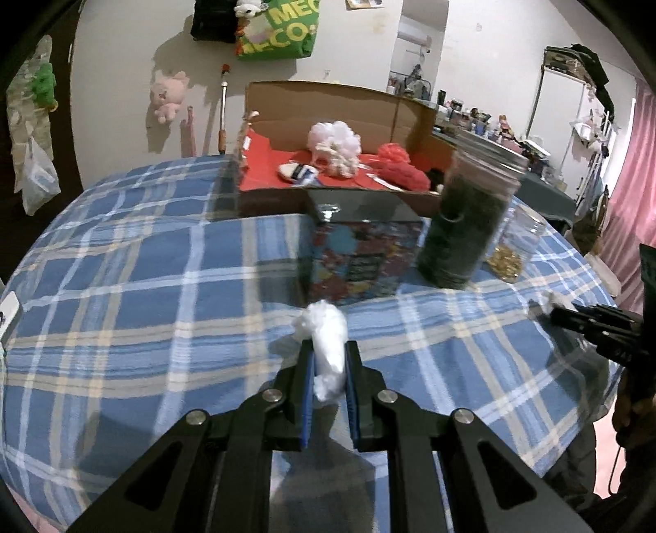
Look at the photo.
**Question:** How far off is the spot at pixel (305,177) from whoever took this picture (mm)?
**Answer:** 267

**Question:** Please report the distance between the lens and the spot at pixel (354,422). Answer in mm.
**Answer:** 73

**Question:** What distance is the spot at pixel (358,236) from the camera at (mm)?
**Answer:** 133

